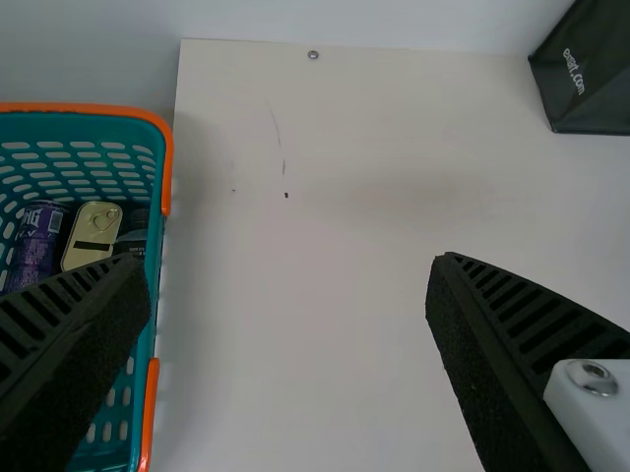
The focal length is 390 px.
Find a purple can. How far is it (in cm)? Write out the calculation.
Location: (31, 265)
Endpoints: (14, 244), (54, 253)
Size in pixels = √((54 − 14)² + (253 − 244)²) = 41 px
Physical size ≈ 5.0 cm
Distance = focal length × physical size / size in pixels = 390 × 5.0 / 41 = 47.6 cm
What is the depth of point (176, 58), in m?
0.52
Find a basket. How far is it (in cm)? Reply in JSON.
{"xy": [66, 152], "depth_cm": 44.1}
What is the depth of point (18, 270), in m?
0.45
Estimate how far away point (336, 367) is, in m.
0.37
